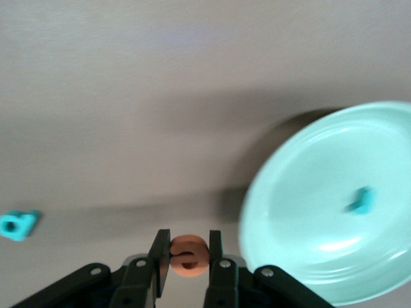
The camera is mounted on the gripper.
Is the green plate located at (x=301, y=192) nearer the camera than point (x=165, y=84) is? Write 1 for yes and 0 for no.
0
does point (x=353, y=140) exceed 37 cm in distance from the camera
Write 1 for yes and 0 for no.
0
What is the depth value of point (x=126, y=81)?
~18.7 cm
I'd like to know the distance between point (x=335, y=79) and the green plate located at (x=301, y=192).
~9.9 cm
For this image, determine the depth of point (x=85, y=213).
~22.1 cm
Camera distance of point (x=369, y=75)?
~19.7 cm
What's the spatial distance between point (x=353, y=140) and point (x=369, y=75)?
~5.2 cm
